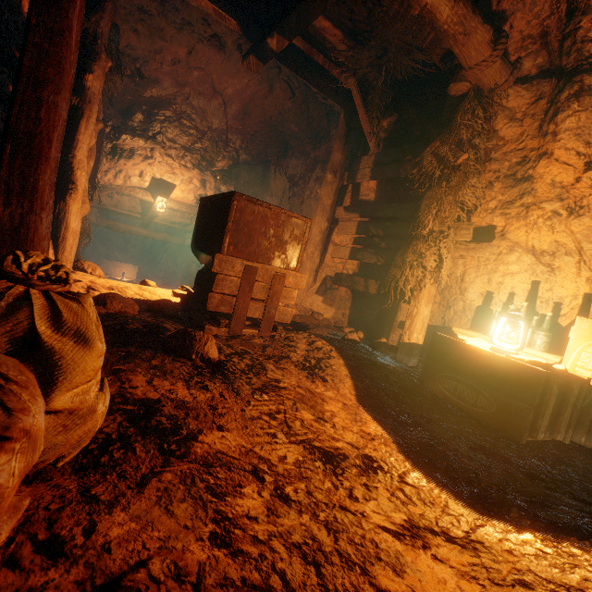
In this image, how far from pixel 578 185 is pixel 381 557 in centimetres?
420

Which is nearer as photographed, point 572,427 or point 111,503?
point 111,503

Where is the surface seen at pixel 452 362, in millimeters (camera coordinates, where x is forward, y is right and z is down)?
(2916, 1545, 652)

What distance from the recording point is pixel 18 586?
687 mm

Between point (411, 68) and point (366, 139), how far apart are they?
135 cm

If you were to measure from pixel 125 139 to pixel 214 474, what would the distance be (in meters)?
8.63

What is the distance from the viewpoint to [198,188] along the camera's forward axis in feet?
33.3

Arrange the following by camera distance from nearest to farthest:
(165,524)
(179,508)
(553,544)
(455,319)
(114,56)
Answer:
(165,524) < (179,508) < (553,544) < (455,319) < (114,56)

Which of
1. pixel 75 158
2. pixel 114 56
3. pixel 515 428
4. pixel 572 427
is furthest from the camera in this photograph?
pixel 114 56

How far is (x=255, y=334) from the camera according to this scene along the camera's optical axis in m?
3.50

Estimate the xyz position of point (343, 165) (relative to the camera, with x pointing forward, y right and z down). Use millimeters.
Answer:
(6031, 971, -2667)

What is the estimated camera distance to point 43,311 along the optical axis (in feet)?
2.94

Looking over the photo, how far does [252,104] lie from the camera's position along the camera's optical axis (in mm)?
6617

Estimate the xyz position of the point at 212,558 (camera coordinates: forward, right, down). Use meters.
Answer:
(0.90, -0.25, 0.79)

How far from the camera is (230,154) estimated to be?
8258 millimetres

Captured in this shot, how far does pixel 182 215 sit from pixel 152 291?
876 centimetres

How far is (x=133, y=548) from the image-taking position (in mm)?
871

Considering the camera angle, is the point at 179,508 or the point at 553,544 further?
the point at 553,544

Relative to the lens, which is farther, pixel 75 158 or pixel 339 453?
pixel 75 158

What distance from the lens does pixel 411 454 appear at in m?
1.87

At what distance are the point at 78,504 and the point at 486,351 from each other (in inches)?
115

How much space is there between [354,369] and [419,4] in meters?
3.64

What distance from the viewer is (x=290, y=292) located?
3602mm
